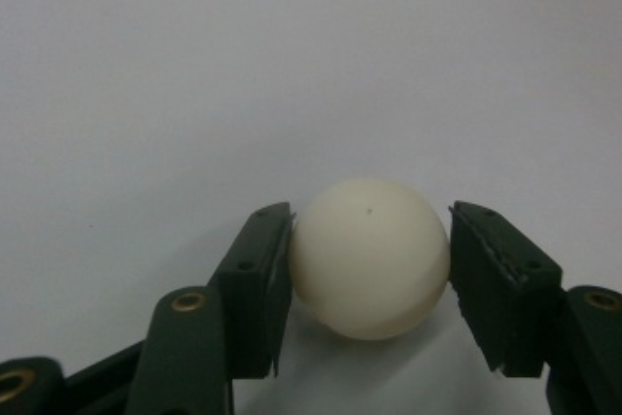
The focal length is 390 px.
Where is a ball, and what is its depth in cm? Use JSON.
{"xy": [369, 258], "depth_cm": 6.7}
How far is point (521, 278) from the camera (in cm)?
6.4
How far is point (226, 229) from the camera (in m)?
0.118
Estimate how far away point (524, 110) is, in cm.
17.0
